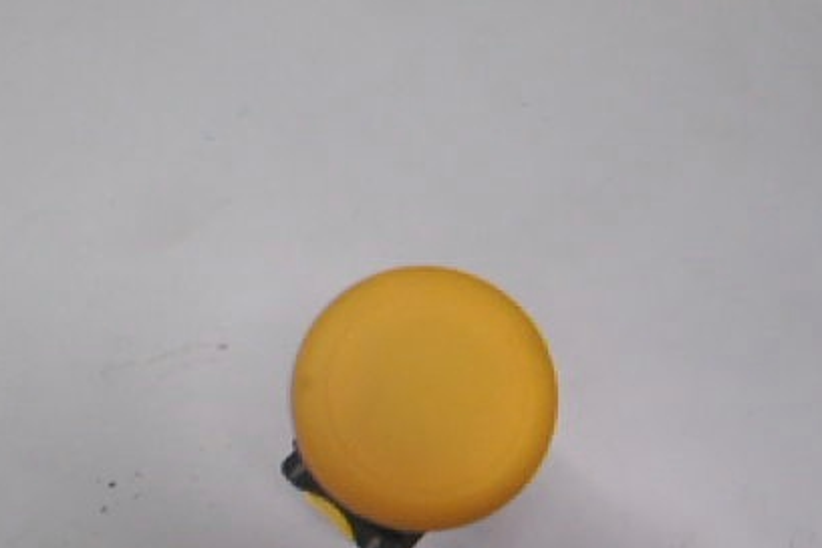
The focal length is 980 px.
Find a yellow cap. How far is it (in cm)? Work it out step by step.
Location: (426, 385)
Edge pixels: (293, 399), (557, 399)
Span in the image = 557 - 293 = 264 px
Real span ~ 3.8 cm
Depth = focal length * real span / span in the image = 980 * 3.8 / 264 = 14.1 cm
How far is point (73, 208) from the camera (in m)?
0.210
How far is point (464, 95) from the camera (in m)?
0.233
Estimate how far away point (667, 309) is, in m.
0.234
